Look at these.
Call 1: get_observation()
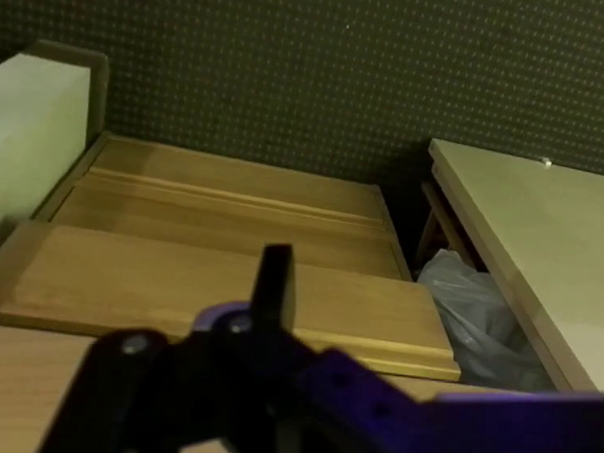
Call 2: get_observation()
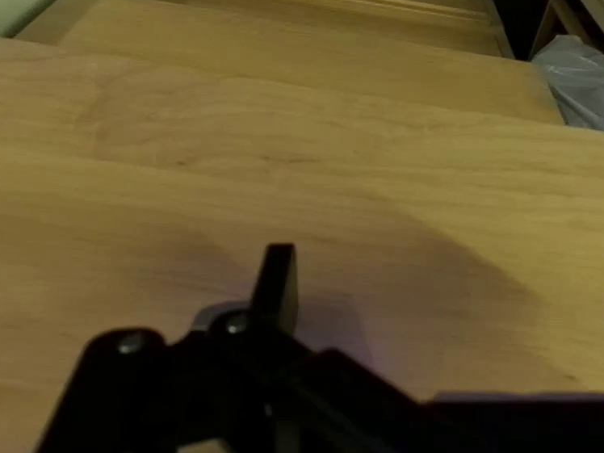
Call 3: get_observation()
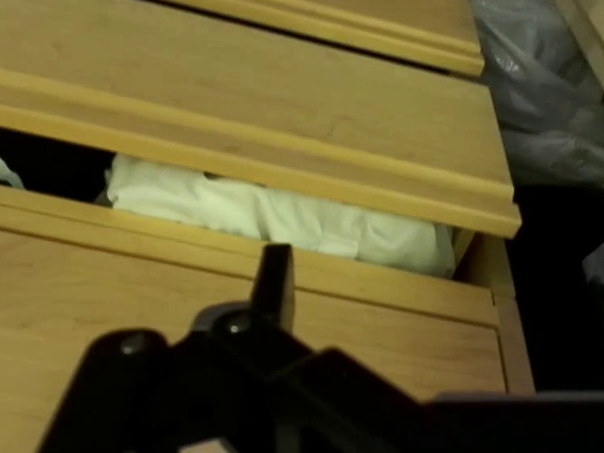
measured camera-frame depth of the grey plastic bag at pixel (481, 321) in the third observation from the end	96.7 centimeters
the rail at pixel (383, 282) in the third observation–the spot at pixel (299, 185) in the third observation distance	10.2 centimeters
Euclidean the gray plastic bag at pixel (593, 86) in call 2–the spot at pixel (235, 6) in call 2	57.1 centimeters
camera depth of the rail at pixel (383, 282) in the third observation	46.6 centimeters
